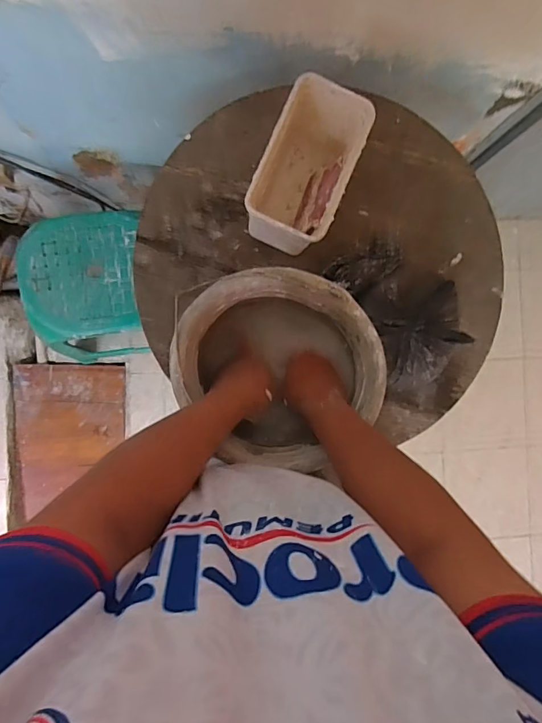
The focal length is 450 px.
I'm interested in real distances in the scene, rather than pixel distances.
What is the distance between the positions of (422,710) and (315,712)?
0.147ft

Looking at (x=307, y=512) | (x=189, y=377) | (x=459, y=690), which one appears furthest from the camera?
(x=189, y=377)

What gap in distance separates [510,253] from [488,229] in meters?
0.98

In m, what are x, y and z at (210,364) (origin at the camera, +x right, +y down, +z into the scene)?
(-0.080, 0.003, 0.602)

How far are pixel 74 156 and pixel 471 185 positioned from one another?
0.83m

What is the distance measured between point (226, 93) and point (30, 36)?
0.998 feet

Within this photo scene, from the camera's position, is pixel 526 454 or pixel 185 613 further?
pixel 526 454

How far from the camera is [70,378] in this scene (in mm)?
1367

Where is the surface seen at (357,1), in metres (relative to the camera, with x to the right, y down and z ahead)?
(0.124, -0.520, 0.655)

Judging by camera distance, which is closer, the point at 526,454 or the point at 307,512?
the point at 307,512

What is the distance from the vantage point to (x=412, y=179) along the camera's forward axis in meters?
0.74

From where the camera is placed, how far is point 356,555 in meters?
0.31

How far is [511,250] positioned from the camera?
1.59 metres

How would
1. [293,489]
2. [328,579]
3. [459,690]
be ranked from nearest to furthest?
[459,690] → [328,579] → [293,489]

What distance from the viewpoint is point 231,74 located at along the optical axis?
0.75 m

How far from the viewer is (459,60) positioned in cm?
74.6

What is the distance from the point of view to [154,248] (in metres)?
0.68

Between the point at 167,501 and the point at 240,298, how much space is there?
275 mm

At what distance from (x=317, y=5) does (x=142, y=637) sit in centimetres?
79.2

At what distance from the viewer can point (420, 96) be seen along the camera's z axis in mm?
825

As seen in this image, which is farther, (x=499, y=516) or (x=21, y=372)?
(x=499, y=516)

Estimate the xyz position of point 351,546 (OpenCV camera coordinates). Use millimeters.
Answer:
(57, 132, 324)

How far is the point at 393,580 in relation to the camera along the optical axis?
0.902 ft
